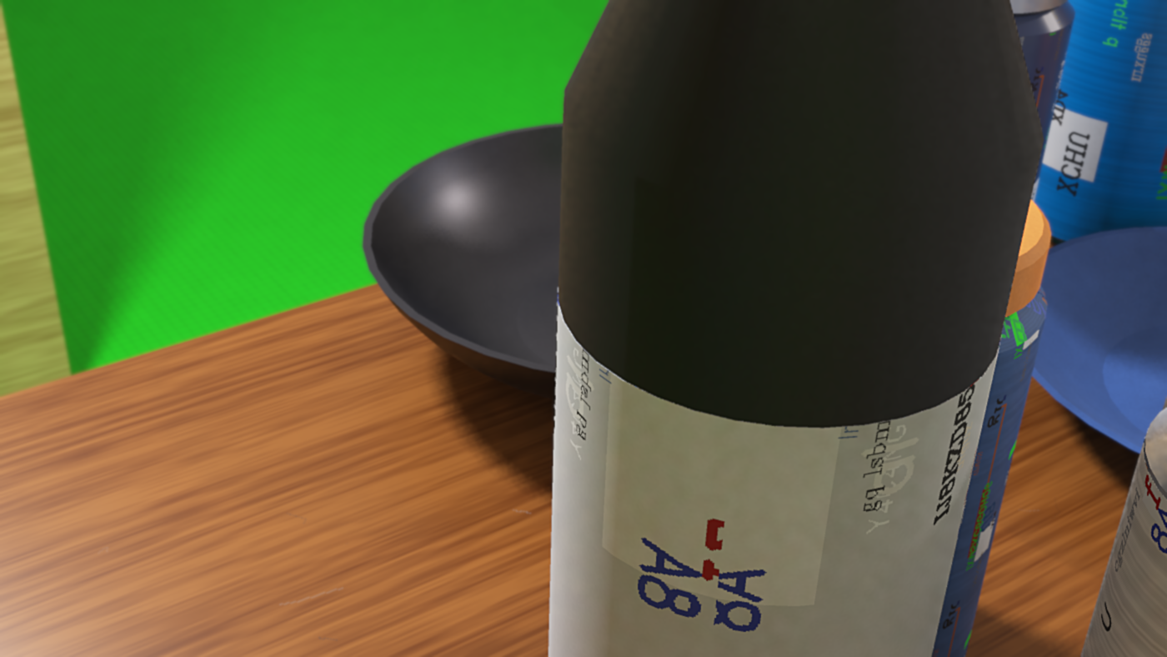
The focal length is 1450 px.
[request] Work out how far point 507,191 is from point 781,597.
a: 92.4 cm
b: 56.3 cm
c: 34.3 cm
[reply] c
[request] depth from camera for point 358,264
a: 992.6 cm
b: 216.6 cm
c: 463.7 cm
[reply] b
[request] In this photo, does point 397,139 lie less than 200 cm from the point the shot was taken from?
a: Yes
b: No
[reply] b
[request] Given point 781,597 and point 1078,352, return the one closer to the camera.
a: point 1078,352
b: point 781,597
[reply] b
[request] Tell me the distance from the viewpoint to point 678,584.
a: 24.2 cm
b: 50.3 cm
c: 104.8 cm
d: 11.6 cm
[reply] a
[request] How much distance lies between point 678,584 and point 358,264, point to point?
a: 678.5 cm
b: 364.8 cm
c: 196.1 cm
[reply] c
